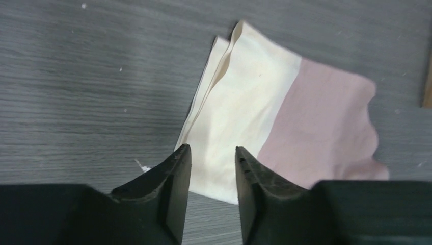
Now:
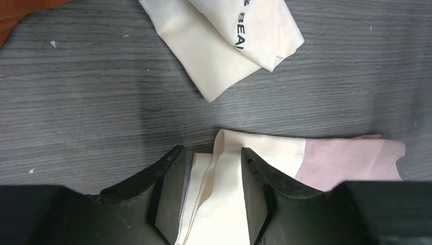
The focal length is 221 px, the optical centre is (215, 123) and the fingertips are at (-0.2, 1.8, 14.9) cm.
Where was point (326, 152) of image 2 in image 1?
[316, 73]
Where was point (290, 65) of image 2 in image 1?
out of view
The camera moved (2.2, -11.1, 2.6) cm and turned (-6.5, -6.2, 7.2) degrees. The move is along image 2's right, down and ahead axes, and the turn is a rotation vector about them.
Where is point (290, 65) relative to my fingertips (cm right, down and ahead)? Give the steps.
Match in image 1: out of view, so can't triangulate
Depth ~ 16.3 cm
Right of the camera = (x - centre x) * depth / focal length = (290 - 215) * 16.3 / 221 = 5.5 cm
Down from the camera = (y - centre y) * depth / focal length = (65 - 123) * 16.3 / 221 = -4.3 cm
Offset = (right, down, depth) - fingertips = (5.5, -4.3, 16.3) - (-0.2, 1.8, 14.9) = (5.7, -6.1, 1.4) cm
Between the fingers? no
